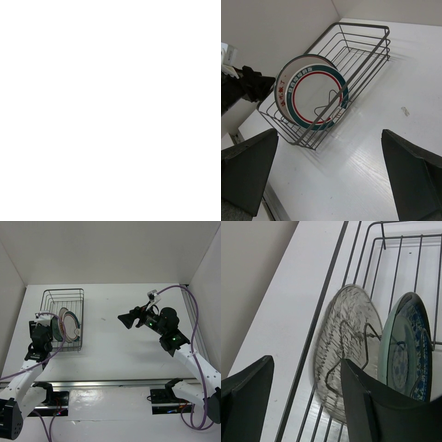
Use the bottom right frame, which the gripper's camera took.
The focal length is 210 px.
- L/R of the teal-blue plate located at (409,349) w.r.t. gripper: Right
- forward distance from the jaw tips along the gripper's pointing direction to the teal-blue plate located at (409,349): 49 mm
